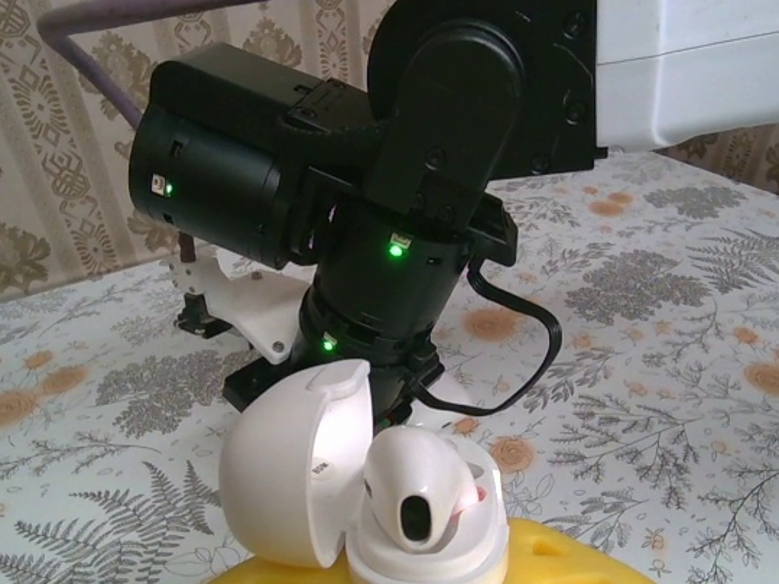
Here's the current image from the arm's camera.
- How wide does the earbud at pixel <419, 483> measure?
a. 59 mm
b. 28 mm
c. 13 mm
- c
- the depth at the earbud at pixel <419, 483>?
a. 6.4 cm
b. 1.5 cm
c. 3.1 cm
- a
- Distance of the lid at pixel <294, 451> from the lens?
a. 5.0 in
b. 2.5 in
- b
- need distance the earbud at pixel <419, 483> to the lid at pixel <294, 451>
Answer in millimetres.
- 15 mm
